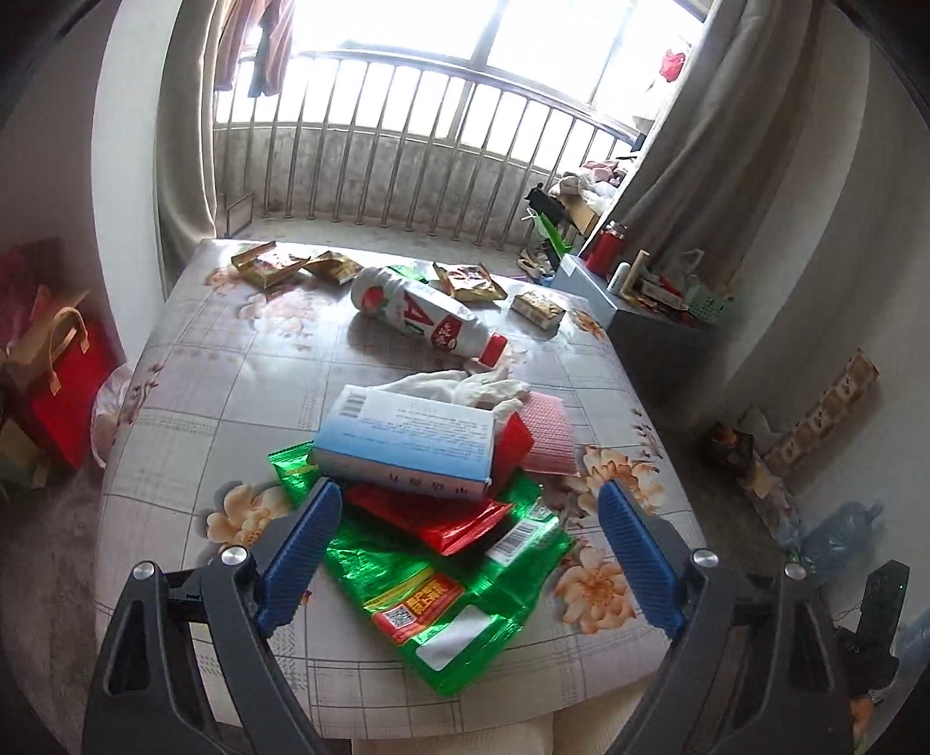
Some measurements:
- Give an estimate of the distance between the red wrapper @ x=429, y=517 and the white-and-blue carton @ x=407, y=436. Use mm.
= 60
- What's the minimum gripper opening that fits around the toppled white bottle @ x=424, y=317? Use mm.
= 55
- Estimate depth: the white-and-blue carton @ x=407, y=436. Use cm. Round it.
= 25
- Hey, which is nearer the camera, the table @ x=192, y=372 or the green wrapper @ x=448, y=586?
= green wrapper
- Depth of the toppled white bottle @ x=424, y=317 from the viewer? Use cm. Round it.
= 39
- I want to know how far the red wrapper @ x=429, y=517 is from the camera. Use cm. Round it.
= 24
